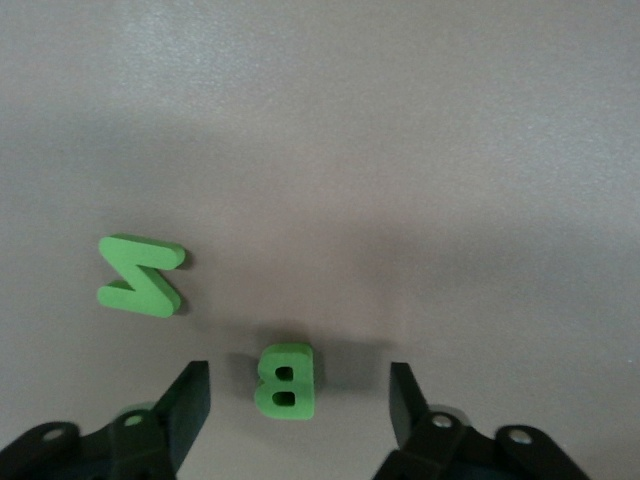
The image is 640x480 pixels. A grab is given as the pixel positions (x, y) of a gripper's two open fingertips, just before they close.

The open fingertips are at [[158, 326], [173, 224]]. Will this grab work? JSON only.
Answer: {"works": true}

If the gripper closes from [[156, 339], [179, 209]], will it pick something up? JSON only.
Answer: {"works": true}

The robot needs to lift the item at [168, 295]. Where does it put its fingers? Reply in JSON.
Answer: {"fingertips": [[142, 198], [156, 339]]}

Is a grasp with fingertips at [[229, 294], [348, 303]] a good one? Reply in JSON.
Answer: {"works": false, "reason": "misses"}

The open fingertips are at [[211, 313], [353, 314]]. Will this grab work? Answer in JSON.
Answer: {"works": false, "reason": "misses"}

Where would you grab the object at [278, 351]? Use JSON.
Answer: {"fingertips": [[232, 374], [341, 379]]}

